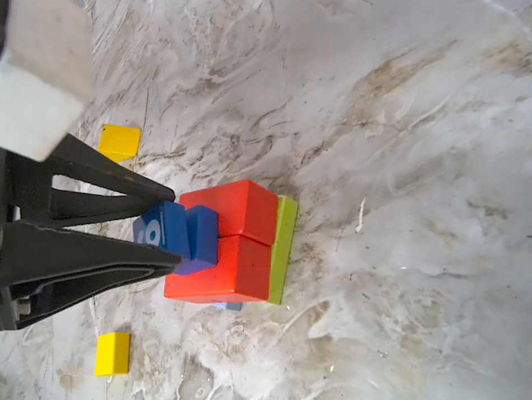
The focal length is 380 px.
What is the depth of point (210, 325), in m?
0.26
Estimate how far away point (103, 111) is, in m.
0.48
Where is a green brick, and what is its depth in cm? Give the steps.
Pixel: (288, 207)
Edges: (274, 303), (289, 198)
Size in pixels = sqrt((289 - 274)**2 + (303 - 198)**2) = 106 px
True size ~ 6.0 cm
Distance = focal length * true size / size in pixels = 380 * 6.0 / 106 = 21.5 cm
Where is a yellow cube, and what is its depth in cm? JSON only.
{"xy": [114, 344], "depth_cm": 30.9}
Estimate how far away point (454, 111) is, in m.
0.18
